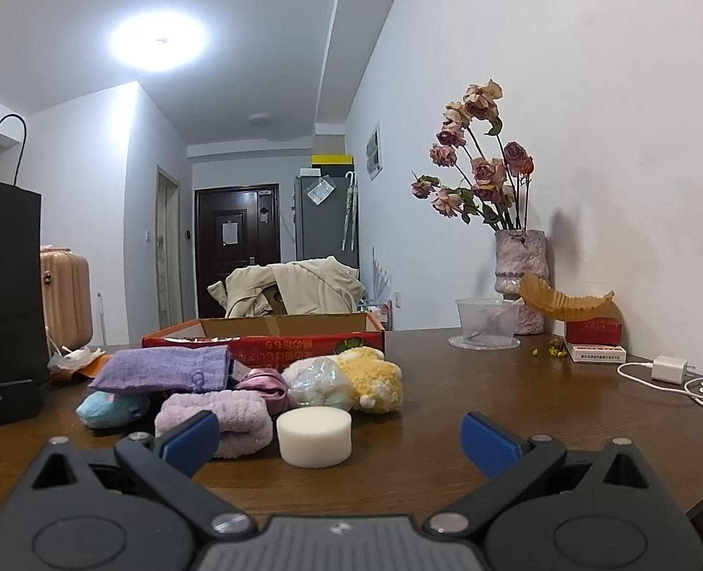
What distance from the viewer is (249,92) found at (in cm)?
324.4

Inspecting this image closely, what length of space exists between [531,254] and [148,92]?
357.8 centimetres

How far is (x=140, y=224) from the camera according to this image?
9.659 ft

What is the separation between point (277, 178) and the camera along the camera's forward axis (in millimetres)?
4889

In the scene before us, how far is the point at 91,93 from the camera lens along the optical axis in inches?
96.74

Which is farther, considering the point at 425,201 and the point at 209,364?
the point at 425,201

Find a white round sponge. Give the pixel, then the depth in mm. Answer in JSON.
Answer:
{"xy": [314, 438], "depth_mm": 254}

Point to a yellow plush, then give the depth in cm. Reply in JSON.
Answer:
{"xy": [376, 379], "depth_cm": 35.3}

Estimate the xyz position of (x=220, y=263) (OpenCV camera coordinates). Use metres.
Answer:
(-1.774, -0.327, 4.840)

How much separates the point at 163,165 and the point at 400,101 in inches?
111.38

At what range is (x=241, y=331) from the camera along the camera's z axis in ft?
2.198

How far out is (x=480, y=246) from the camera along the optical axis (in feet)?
3.857

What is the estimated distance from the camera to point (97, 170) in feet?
8.225

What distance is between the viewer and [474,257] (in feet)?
3.985

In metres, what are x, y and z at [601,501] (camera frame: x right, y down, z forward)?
(0.051, 0.041, 0.052)

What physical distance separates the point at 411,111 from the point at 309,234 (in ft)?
5.839

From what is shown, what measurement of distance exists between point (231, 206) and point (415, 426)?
16.288ft

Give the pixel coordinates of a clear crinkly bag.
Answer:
(316, 384)

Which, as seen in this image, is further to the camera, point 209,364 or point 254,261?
point 254,261

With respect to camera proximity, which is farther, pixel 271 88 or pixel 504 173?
pixel 271 88
